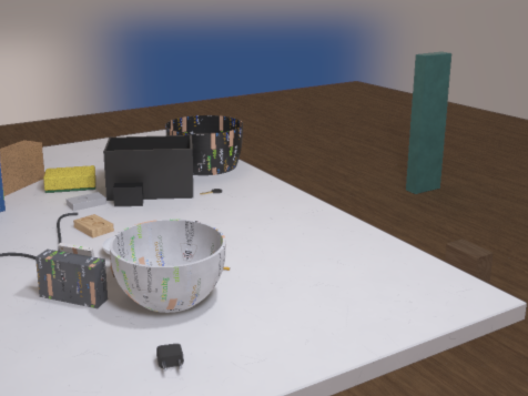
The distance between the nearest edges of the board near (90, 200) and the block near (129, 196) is 1.9cm.
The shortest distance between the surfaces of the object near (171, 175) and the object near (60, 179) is 3.2cm.
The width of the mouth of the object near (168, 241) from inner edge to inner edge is 16.6cm.
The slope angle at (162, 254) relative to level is 65 degrees.
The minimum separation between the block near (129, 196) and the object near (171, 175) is 1.0cm.
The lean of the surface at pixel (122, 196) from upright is 0 degrees.
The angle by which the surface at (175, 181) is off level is 90 degrees.
